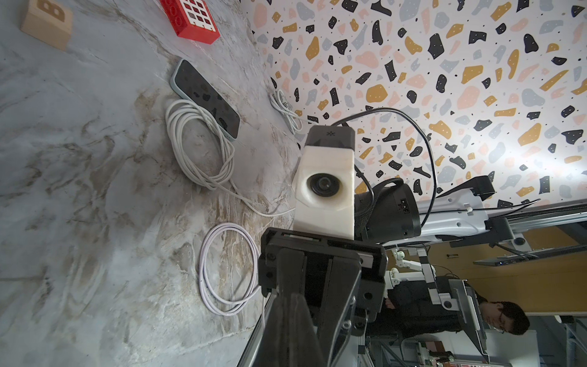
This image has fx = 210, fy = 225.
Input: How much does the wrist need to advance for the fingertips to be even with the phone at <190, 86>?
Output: 34.1 centimetres along the approach axis.
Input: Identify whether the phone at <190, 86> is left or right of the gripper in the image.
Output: Should be left.
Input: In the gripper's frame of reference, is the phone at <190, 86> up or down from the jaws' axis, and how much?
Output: The gripper should go 7.9 centimetres up.
